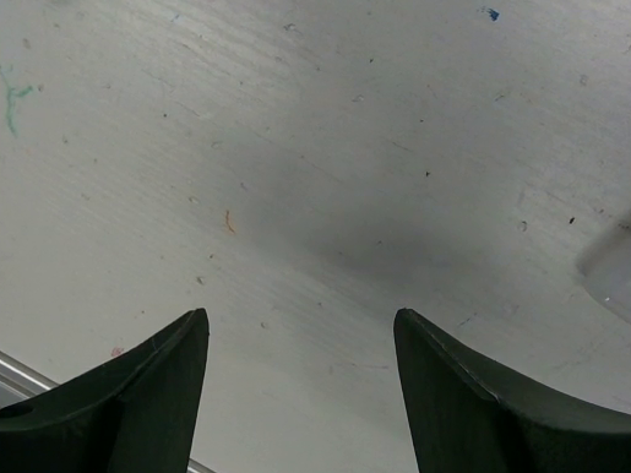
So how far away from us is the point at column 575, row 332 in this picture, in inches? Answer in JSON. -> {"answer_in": 6.5}
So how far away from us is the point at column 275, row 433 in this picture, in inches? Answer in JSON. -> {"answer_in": 9.0}
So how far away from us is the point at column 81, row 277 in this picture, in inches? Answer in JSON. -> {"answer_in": 8.4}
